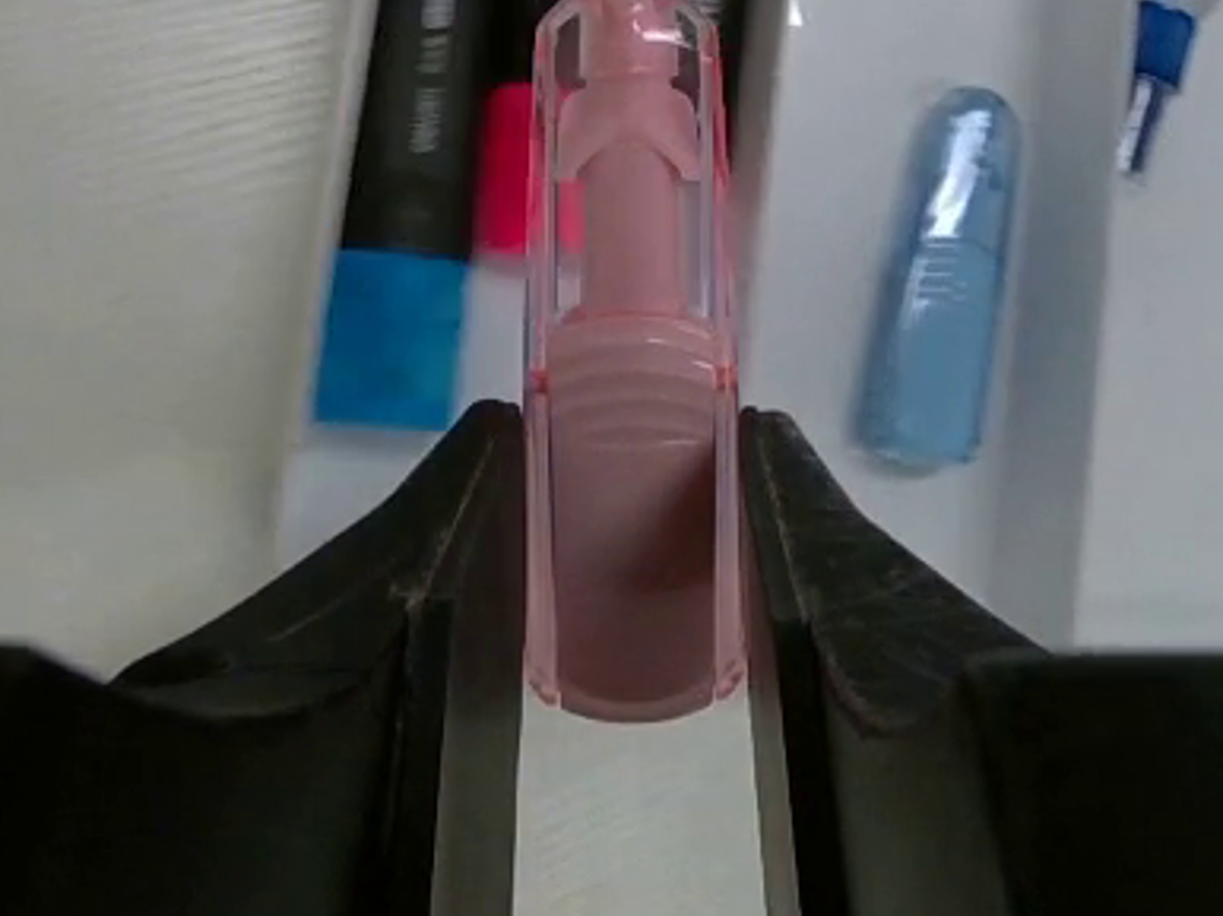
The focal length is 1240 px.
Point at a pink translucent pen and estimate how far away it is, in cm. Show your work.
Pixel: (635, 603)
Endpoints: (527, 350), (733, 350)
Apparent size = 733 - 527 = 206 px
Physical size ~ 2.4 cm
Depth = focal length * physical size / apparent size = 1240 * 2.4 / 206 = 14.4 cm
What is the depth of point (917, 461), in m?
0.27
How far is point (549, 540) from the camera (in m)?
0.14
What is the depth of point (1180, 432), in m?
0.30
